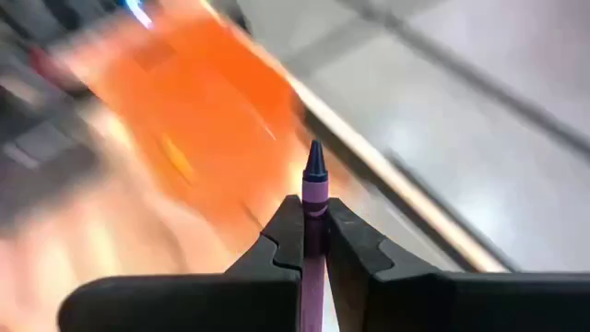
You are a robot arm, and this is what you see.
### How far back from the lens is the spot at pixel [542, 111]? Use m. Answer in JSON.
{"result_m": 1.35}

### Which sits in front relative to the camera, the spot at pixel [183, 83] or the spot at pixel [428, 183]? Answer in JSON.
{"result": "spot at pixel [183, 83]"}

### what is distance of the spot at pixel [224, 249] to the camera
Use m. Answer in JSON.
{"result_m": 0.36}

